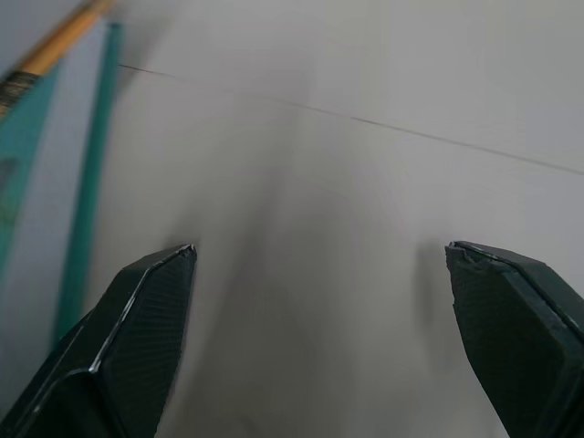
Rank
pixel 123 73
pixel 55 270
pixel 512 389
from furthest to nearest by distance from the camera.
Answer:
1. pixel 123 73
2. pixel 55 270
3. pixel 512 389

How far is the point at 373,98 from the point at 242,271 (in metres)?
0.095

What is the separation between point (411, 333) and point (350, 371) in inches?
0.79

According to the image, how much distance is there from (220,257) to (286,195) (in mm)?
30

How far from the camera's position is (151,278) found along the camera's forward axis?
0.235 feet

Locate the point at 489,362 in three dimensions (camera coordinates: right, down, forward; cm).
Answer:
(4.2, 3.0, 7.4)

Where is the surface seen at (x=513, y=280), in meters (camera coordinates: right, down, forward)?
(0.044, 0.012, 0.071)

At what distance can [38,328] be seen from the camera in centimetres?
7.8

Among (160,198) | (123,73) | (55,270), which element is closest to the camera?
(55,270)

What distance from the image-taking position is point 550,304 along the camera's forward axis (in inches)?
2.50

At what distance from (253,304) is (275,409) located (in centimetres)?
2.7

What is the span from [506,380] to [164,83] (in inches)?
5.72

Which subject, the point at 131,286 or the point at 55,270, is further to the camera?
the point at 55,270

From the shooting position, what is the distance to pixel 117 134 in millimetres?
122

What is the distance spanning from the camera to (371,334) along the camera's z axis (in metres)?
0.097

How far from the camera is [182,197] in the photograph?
4.47 inches

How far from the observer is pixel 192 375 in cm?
8.9

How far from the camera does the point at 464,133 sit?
14.3cm

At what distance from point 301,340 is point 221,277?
1.11 inches

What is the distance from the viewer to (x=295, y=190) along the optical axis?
120 millimetres

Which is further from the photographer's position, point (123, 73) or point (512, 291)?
point (123, 73)

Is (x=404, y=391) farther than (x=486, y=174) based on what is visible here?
No

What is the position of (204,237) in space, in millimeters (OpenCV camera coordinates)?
(-25, 5, 108)
